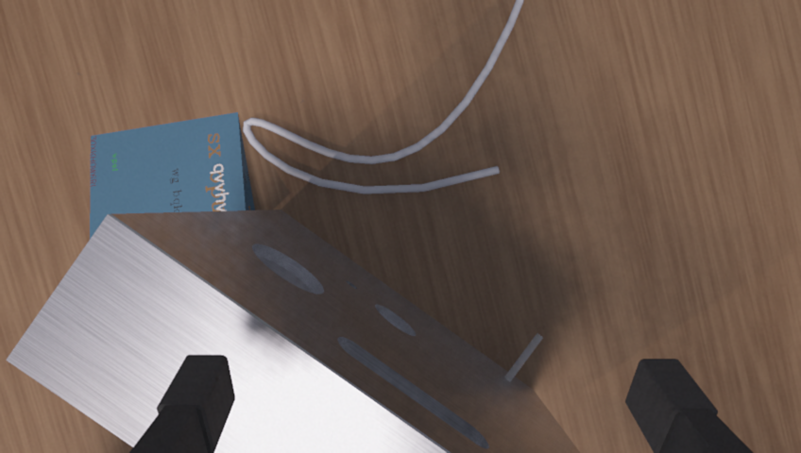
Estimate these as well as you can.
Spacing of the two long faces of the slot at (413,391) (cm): 1.4
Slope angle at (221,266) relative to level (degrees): 90
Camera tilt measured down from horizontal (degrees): 87
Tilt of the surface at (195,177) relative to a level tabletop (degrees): 16
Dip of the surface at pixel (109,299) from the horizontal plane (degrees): 0
